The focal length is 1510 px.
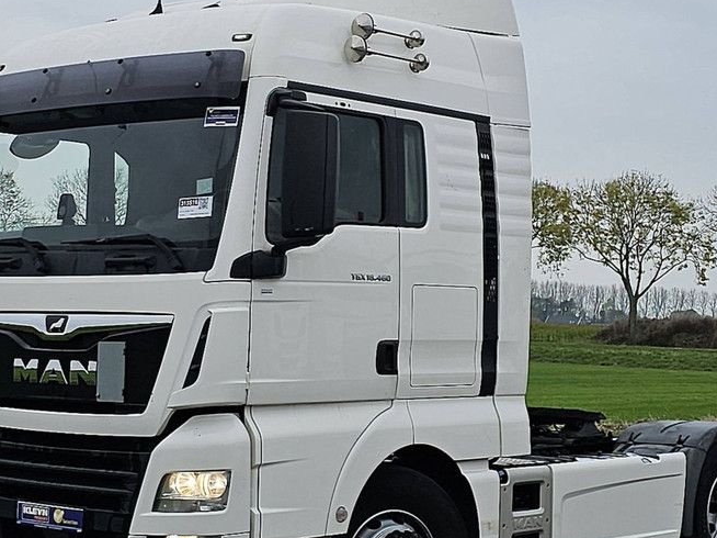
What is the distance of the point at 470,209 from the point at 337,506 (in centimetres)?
193

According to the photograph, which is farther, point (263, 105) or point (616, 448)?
point (616, 448)

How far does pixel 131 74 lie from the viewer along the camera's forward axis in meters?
7.62

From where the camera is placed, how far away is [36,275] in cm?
757

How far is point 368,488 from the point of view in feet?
25.5

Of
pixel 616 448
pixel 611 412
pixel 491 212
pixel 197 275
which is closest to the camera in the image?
pixel 197 275

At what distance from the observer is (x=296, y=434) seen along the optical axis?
24.1ft

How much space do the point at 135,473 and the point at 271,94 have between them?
1.94m

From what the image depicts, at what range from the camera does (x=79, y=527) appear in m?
7.33

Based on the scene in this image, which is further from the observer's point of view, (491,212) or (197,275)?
(491,212)

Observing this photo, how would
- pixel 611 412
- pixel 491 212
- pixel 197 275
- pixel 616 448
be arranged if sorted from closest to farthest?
pixel 197 275
pixel 491 212
pixel 616 448
pixel 611 412

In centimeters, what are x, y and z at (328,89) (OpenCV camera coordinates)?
(-15, -91, 774)

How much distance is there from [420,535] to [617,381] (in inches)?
1274

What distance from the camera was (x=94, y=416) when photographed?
7.28m

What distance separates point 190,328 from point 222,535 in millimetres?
978

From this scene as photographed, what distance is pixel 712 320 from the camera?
77.6 m

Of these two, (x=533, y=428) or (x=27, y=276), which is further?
(x=533, y=428)

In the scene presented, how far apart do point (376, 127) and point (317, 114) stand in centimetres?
74

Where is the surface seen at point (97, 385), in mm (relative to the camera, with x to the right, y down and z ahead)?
(-1265, 565, 7299)

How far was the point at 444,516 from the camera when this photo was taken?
812 cm

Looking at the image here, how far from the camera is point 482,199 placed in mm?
8538

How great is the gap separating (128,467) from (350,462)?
113cm

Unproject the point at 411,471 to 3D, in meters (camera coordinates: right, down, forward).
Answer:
(0.28, 1.08, 8.03)
